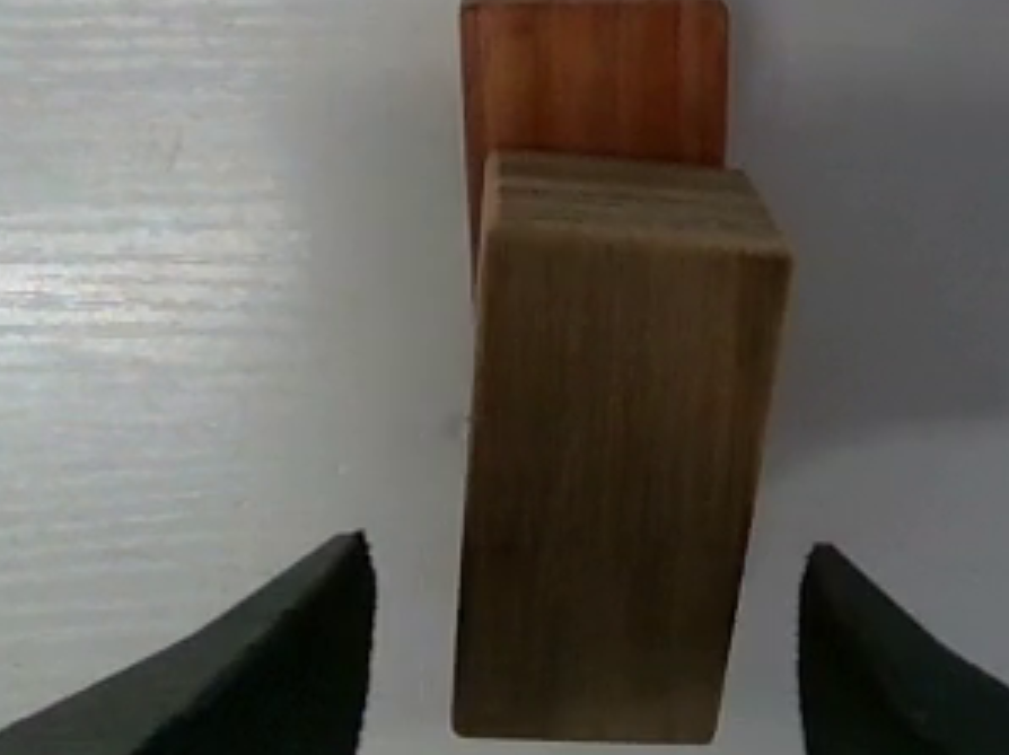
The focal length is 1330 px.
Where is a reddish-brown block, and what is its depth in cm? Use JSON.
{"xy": [597, 72], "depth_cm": 14.6}
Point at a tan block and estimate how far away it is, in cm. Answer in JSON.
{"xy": [617, 468], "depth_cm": 13.2}
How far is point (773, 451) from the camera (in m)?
0.184
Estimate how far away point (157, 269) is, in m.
0.166
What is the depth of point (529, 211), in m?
0.126
